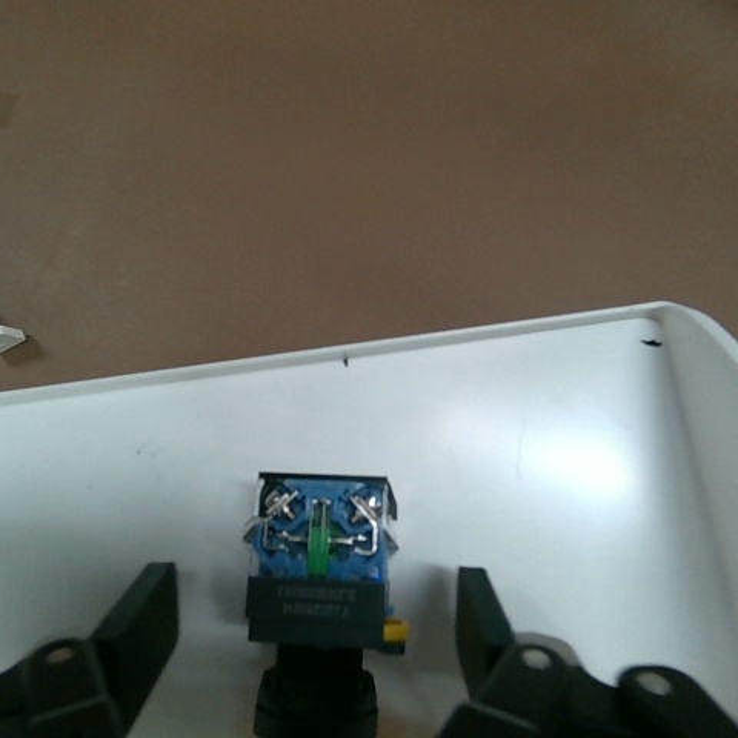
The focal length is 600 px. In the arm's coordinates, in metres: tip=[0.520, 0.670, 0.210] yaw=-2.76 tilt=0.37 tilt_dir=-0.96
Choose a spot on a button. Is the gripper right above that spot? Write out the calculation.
Button: pixel (322, 575)
Going straight down, the gripper lands at: (321, 587)
Offset right in the image ≈ 0.003 m
Offset up in the image ≈ 0.004 m
Image right, in the arm's axes = (cos(yaw), sin(yaw)) = (cos(-2.76), sin(-2.76)) = (-0.928, -0.372)
Image up, in the arm's axes = (-sin(yaw), cos(yaw)) = (0.372, -0.928)
Move = offset right × image right + offset up × image up = 0.003 × (-0.928, -0.372) + 0.004 × (0.372, -0.928) = (-0.001, -0.005) m
New position = tip + move = (0.520, 0.670) + (-0.001, -0.005) = (0.519, 0.665) m
Length of the move = √((-0.001)² + (-0.005)²) = 0.005 m
Lined up (within 0.02 m)? 0.005 < 0.02, so yes
